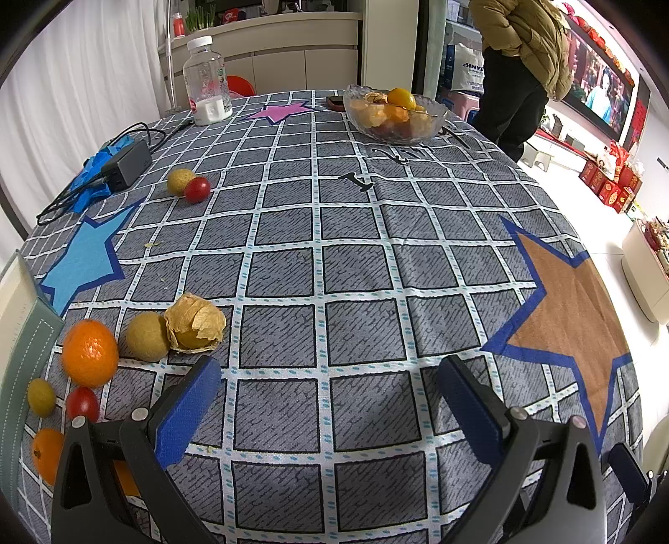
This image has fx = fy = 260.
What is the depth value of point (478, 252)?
6.2 inches.
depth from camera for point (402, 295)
5.5 inches.
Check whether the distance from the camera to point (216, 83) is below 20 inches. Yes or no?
Yes.
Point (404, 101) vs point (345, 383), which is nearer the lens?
Point (345, 383).
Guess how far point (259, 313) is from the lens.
5.3 inches.
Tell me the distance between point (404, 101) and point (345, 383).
12.1 inches.
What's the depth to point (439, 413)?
4.0 inches.
